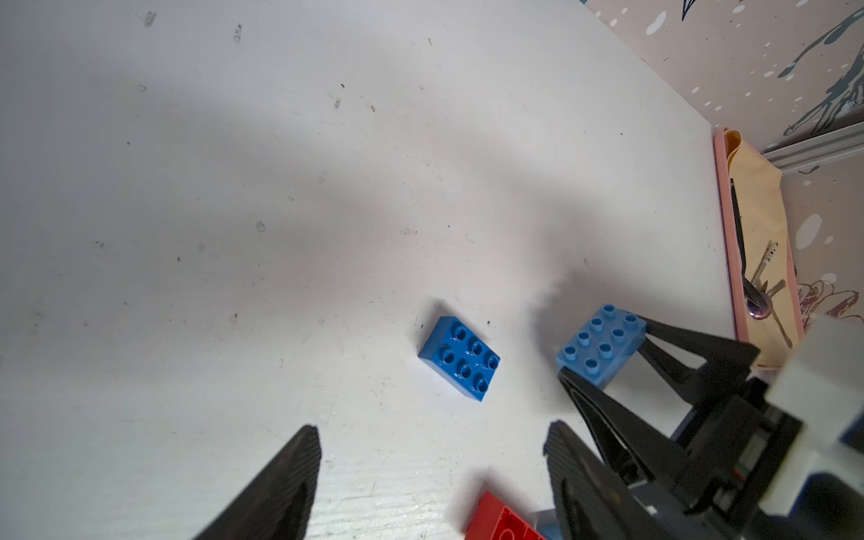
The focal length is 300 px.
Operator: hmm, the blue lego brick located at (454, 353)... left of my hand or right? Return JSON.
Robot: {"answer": "right"}
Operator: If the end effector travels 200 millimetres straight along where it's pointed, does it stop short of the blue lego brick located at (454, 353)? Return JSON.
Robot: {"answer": false}
